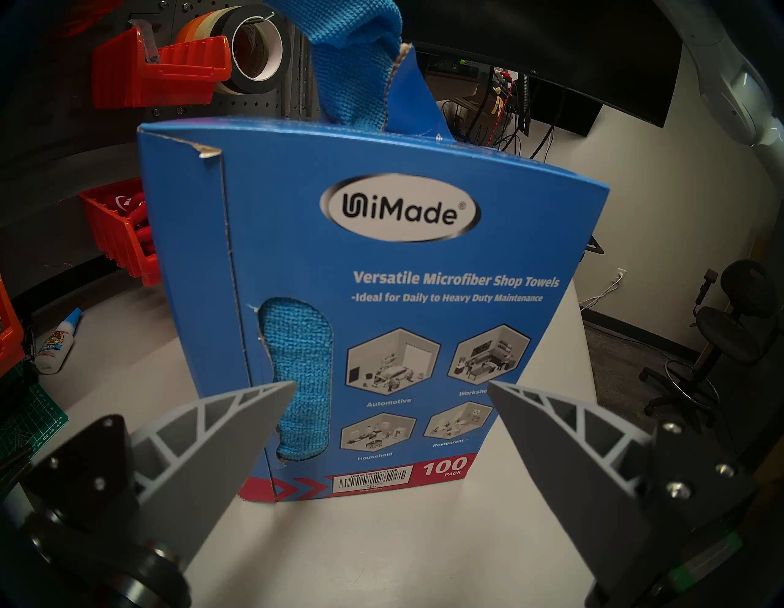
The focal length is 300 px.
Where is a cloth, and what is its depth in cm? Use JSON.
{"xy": [295, 332], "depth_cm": 12.3}
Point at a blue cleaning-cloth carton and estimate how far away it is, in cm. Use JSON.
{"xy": [390, 273], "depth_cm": 11.7}
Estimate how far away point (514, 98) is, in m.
1.252
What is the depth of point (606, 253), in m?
2.132
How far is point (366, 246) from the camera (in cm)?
10.9
